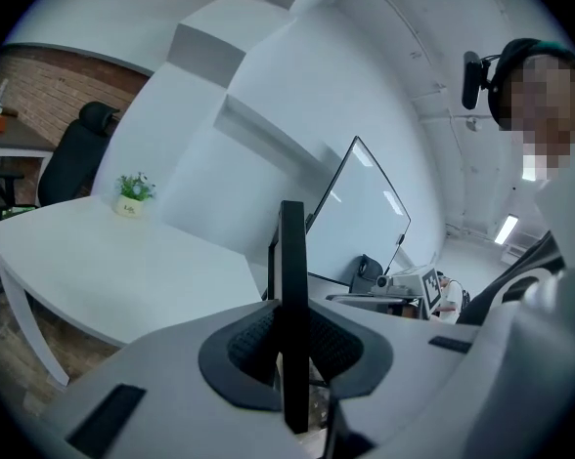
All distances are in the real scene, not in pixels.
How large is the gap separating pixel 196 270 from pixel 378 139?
1525mm

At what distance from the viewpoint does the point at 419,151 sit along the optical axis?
134.1 cm

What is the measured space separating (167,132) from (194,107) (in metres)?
0.165

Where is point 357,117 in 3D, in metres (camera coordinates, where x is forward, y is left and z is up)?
(0.879, -0.521, 0.836)

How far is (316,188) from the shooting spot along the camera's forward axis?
1065mm

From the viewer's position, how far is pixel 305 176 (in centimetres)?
100.5

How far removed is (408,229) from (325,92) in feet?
6.010

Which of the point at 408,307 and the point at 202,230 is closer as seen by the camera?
the point at 408,307

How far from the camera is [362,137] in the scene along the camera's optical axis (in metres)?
0.940

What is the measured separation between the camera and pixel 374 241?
1081 mm

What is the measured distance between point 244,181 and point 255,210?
0.649 feet

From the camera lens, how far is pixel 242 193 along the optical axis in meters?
0.874

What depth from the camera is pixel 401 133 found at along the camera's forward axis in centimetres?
112.5

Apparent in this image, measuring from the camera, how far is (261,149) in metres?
0.842

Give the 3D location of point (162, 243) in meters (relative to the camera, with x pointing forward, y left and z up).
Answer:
(0.454, 0.463, -0.054)

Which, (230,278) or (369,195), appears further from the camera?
(369,195)

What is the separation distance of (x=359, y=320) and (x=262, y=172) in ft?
3.072

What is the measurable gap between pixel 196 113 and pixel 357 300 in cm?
87.2

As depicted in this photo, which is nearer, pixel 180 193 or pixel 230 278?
pixel 230 278

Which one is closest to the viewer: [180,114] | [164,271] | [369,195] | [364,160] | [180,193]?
[164,271]

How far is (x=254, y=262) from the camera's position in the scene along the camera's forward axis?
1036mm

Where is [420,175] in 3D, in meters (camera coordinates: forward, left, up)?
(1.454, -1.709, 0.696)

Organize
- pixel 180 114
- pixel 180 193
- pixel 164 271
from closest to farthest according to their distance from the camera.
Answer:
1. pixel 164 271
2. pixel 180 114
3. pixel 180 193
